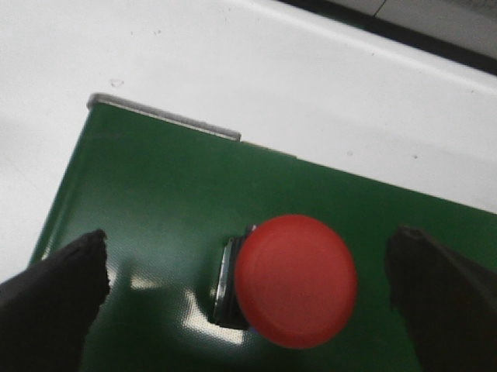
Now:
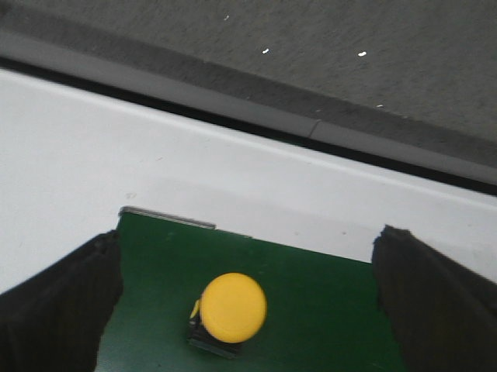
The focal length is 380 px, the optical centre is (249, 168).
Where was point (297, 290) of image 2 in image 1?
[363, 239]
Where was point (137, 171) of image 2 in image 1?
[125, 48]
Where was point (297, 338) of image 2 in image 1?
[361, 311]
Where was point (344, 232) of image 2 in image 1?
[415, 154]
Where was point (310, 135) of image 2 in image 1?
[376, 13]
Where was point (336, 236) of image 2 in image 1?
[404, 159]
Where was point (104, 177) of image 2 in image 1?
[77, 54]
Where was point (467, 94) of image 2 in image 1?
out of view
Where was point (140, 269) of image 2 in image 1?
[122, 195]
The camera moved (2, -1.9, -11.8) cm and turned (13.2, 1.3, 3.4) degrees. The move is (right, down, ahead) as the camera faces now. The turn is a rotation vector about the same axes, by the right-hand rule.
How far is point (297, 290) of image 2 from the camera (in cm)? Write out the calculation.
In image 1: (363, 239)
Lens distortion: small
Corrected for the turn = (363, 239) rotated by (-13.2, -1.3, -3.4) degrees = (368, 327)
Parallax in x = 368 - 297 = 71 px
Pixels from centre = 368 - 249 = 119 px
Depth = (focal length * move right - pixels from centre * move ahead) / parallax = (380 * 2 - 119 * (-11.8)) / 71 = (760 - (-1404.2)) / 71 = 2164.2 / 71 = 30.5 cm
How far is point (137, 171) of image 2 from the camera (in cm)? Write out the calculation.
In image 1: (125, 48)
Lens distortion: small
Corrected for the turn = (125, 48) rotated by (-13.2, -1.3, -3.4) degrees = (117, 146)
Parallax in y = 146 - 171 = -25 px
Pixels from centre = 146 - 168 = -22 px
Depth = (focal length * move down - pixels from centre * move ahead) / parallax = (380 * (-1.9) - (-22) * (-11.8)) / (-25) = (-722 - 259.6) / (-25) = -981.6 / (-25) = 39.3 cm
